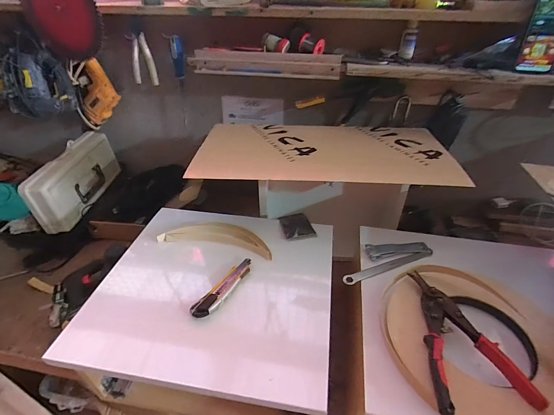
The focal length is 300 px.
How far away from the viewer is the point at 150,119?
111.7cm

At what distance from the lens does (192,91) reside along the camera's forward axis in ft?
3.311

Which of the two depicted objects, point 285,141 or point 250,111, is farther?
point 250,111

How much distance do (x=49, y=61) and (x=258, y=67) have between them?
0.688 m

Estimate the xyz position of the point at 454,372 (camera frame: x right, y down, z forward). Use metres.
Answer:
(0.264, 0.246, 0.444)

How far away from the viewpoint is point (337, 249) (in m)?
0.955

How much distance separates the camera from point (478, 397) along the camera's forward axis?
421 millimetres

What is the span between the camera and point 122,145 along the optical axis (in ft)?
3.978

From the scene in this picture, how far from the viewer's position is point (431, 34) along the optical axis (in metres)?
0.776

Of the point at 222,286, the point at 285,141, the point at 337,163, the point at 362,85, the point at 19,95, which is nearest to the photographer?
the point at 222,286

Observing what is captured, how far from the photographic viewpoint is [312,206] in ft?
3.089

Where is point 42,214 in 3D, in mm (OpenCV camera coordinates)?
(-668, 21, 851)

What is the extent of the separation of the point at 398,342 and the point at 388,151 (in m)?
0.449

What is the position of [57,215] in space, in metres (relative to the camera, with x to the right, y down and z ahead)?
(-0.639, 0.023, 0.867)

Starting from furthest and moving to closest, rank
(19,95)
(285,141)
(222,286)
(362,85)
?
(19,95) → (362,85) → (285,141) → (222,286)

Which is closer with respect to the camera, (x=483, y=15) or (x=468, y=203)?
(x=483, y=15)

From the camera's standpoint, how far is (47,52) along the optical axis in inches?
37.61

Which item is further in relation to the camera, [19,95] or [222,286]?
[19,95]

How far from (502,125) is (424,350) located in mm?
844

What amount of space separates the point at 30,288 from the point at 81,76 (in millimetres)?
688

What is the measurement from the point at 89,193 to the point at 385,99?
103.9cm

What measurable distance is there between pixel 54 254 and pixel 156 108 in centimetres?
60.6

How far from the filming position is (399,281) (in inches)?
22.49
